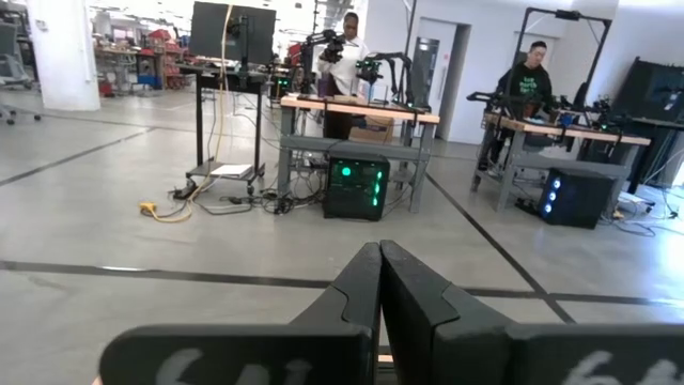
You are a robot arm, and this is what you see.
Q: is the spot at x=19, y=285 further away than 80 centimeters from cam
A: Yes
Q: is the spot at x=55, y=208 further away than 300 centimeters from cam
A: No
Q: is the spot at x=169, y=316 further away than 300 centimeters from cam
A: No
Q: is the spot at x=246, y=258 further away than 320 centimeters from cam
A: No
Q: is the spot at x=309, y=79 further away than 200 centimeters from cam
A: Yes
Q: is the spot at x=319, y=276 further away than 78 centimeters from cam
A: Yes
